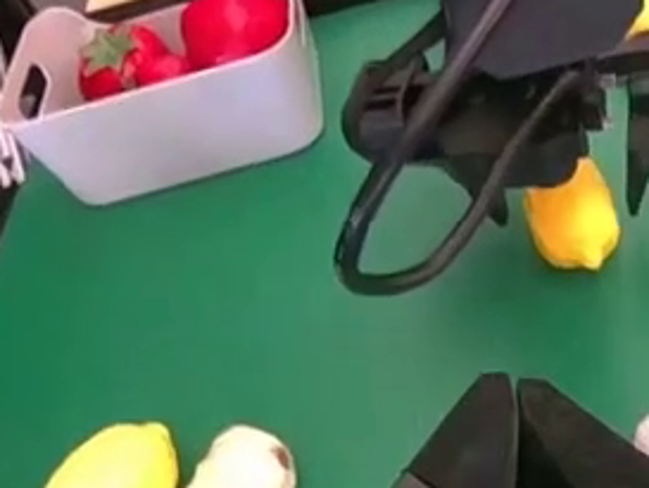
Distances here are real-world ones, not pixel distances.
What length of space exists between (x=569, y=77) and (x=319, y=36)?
1.208ft

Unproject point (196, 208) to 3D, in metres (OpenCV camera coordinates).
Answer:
(-0.081, -0.023, 0.526)

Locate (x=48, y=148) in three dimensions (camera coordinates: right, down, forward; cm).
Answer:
(-16.7, -5.8, 51.2)

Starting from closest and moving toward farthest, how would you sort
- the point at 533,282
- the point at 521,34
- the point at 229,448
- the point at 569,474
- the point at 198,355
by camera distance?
the point at 569,474 → the point at 521,34 → the point at 229,448 → the point at 533,282 → the point at 198,355

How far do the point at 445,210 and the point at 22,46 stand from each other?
319 millimetres

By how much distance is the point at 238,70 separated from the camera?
1.534ft

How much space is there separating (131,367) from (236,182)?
0.472ft

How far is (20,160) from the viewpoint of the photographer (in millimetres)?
626

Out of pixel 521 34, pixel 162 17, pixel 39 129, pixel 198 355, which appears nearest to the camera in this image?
pixel 521 34

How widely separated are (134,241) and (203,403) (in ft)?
0.483

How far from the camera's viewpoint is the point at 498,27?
0.755 ft

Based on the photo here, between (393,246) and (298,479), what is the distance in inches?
5.65

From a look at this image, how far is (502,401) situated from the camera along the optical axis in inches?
3.63

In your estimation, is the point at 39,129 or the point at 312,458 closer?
the point at 312,458

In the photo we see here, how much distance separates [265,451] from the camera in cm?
34.9

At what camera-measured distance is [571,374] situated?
354 millimetres

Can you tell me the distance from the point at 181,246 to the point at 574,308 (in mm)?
251

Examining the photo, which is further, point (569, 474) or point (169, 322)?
point (169, 322)

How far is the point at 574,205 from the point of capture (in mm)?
371

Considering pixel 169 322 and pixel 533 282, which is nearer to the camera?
pixel 533 282

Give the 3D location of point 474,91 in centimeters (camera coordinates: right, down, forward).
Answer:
(5.5, -5.5, 27.9)

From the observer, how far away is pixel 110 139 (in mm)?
508

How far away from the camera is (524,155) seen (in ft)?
0.928
